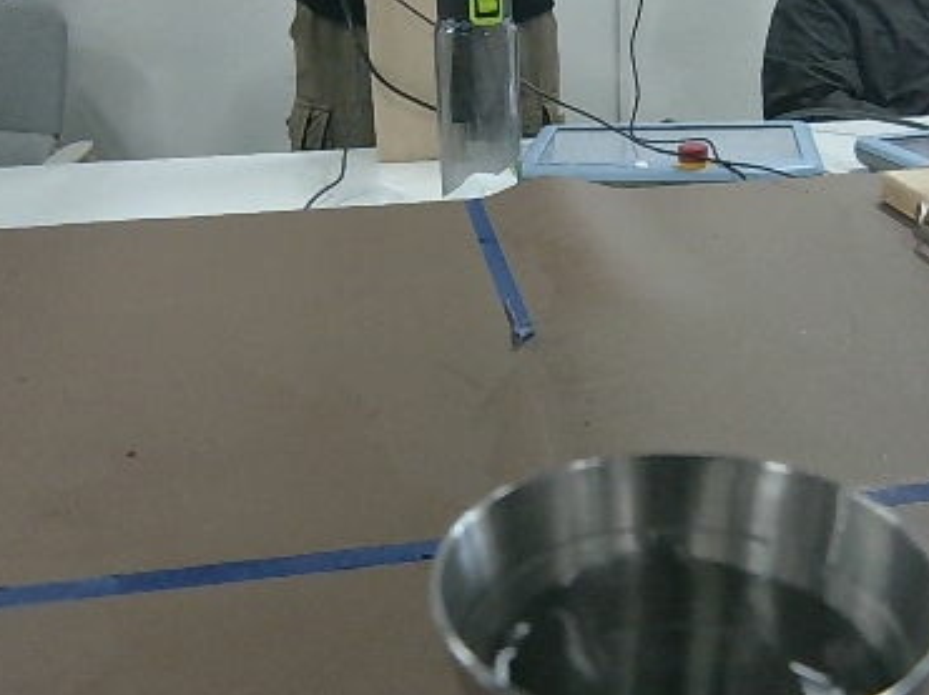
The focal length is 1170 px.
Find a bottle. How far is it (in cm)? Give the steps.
Location: (475, 38)
Edge pixels: (438, 76), (516, 73)
Size in the image = sqrt((516 - 438)^2 + (76 - 73)^2) = 78 px
Actual size ≈ 6.4 cm
Depth = focal length * actual size / size in the image = 1170 * 6.4 / 78 = 96.0 cm
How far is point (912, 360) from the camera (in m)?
0.462
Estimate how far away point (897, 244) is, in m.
0.611
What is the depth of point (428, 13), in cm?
128.5
